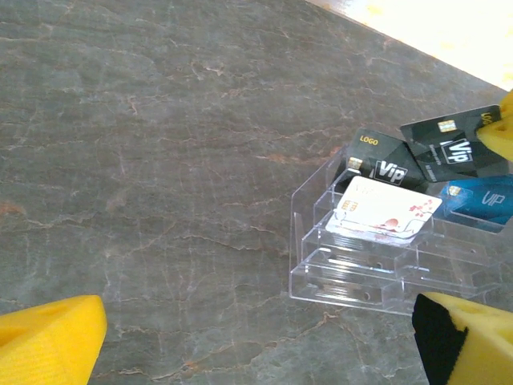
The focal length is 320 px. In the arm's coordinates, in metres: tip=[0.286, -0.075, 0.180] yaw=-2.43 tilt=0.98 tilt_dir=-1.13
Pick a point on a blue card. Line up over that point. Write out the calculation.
Blue card: at (479, 200)
Spot straight below the gripper: (175, 336)
Gap right in the picture ≈ 0.241 m
Gap up in the picture ≈ 0.110 m
Picture right, in the arm's axes = (cos(yaw), sin(yaw)) = (cos(-2.43), sin(-2.43)) = (-0.757, -0.653)
Picture up, in the arm's axes = (-sin(yaw), cos(yaw)) = (0.653, -0.757)
Move = gap right · picture right + gap up · picture up = 0.241 · (-0.757, -0.653) + 0.110 · (0.653, -0.757) = (-0.111, -0.241) m
Target = tip + move = (0.286, -0.075) + (-0.111, -0.241) = (0.175, -0.316) m
Length of the move = √((-0.111)² + (-0.241)²) = 0.265 m
Lined up to begin with (within 0.02 m)? 0.265 ≥ 0.02, so no
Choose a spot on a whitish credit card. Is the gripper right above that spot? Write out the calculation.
Whitish credit card: at (383, 214)
Spot straight below the gripper: (175, 336)
Gap right in the picture ≈ 0.149 m
Gap up in the picture ≈ 0.092 m
Picture right, in the arm's axes = (cos(yaw), sin(yaw)) = (cos(-2.43), sin(-2.43)) = (-0.757, -0.653)
Picture up, in the arm's axes = (-sin(yaw), cos(yaw)) = (0.653, -0.757)
Move = gap right · picture right + gap up · picture up = 0.149 · (-0.757, -0.653) + 0.092 · (0.653, -0.757) = (-0.053, -0.167) m
Target = tip + move = (0.286, -0.075) + (-0.053, -0.167) = (0.233, -0.242) m
Length of the move = √((-0.053)² + (-0.167)²) = 0.175 m
Lined up (within 0.02 m)? 0.175 ≥ 0.02, so no
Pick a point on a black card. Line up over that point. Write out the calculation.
Black card: at (383, 164)
Spot straight below the gripper: (175, 336)
Gap right in the picture ≈ 0.135 m
Gap up in the picture ≈ 0.123 m
Picture right, in the arm's axes = (cos(yaw), sin(yaw)) = (cos(-2.43), sin(-2.43)) = (-0.757, -0.653)
Picture up, in the arm's axes = (-sin(yaw), cos(yaw)) = (0.653, -0.757)
Move = gap right · picture right + gap up · picture up = 0.135 · (-0.757, -0.653) + 0.123 · (0.653, -0.757) = (-0.022, -0.181) m
Target = tip + move = (0.286, -0.075) + (-0.022, -0.181) = (0.264, -0.256) m
Length of the move = √((-0.022)² + (-0.181)²) = 0.182 m
Lined up to begin with (within 0.02 m)? 0.182 ≥ 0.02, so no
